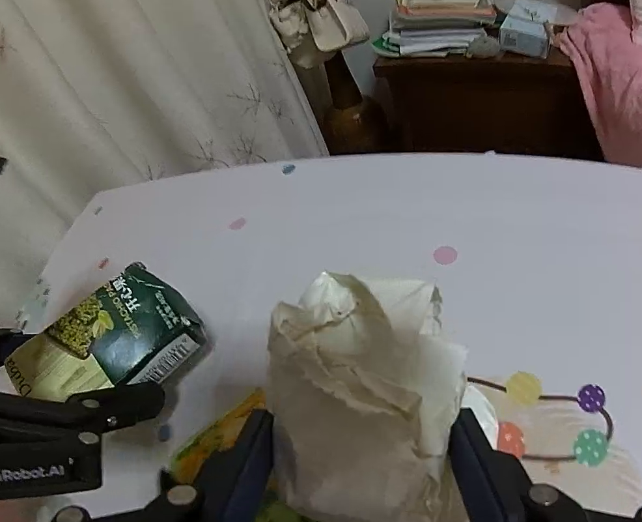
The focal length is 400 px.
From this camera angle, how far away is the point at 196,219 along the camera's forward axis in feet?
1.01

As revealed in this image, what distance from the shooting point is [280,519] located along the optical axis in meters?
0.12

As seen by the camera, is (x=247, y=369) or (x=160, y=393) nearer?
(x=160, y=393)

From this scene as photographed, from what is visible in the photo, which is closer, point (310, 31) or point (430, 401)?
point (430, 401)

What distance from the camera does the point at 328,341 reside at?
0.10 meters

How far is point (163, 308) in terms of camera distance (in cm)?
18.2

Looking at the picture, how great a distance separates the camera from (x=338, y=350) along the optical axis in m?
0.10

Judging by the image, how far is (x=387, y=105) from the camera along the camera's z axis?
1159mm

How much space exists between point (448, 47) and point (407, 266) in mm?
742

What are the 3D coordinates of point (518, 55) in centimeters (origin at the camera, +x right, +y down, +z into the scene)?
(39.2, -44.6, 67.8)

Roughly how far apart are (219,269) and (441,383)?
0.19 m

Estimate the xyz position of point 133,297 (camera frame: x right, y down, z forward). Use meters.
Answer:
(-0.092, 0.015, 0.179)

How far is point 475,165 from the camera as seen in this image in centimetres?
23.8

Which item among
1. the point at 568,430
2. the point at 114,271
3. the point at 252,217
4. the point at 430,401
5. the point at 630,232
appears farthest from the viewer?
the point at 114,271

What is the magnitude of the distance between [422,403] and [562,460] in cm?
8.0

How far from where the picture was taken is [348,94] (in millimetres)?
1099

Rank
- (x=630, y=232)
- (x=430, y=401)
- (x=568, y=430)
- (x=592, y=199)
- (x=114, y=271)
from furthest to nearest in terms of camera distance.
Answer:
(x=114, y=271) → (x=592, y=199) → (x=630, y=232) → (x=568, y=430) → (x=430, y=401)

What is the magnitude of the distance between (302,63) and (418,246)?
0.82 metres

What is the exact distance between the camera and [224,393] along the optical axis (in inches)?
7.70

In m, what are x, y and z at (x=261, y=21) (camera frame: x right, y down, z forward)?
(-0.137, -0.516, 0.737)

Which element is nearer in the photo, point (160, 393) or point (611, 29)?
point (160, 393)

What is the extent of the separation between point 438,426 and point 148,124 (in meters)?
0.59

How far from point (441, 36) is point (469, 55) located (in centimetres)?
8.0
